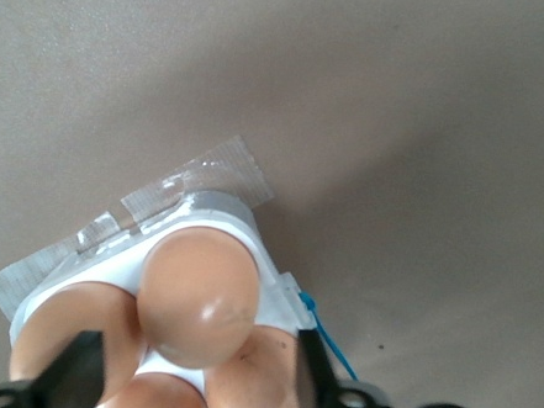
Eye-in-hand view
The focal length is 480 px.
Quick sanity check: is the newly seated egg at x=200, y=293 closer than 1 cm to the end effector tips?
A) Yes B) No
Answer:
B) No
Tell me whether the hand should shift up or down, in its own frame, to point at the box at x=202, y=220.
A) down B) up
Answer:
B) up
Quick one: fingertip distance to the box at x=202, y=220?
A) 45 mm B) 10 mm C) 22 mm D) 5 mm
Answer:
A) 45 mm
